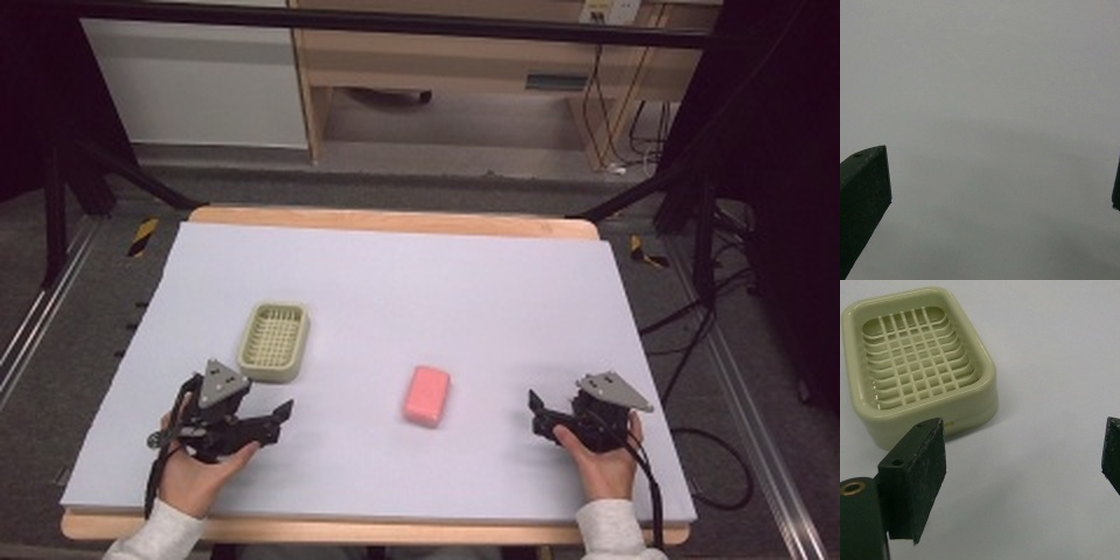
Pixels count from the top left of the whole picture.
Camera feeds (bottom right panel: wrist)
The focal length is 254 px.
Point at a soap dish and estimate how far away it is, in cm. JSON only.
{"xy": [919, 362], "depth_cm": 17.9}
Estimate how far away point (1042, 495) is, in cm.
14.5
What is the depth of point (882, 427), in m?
0.139
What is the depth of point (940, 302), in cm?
20.6
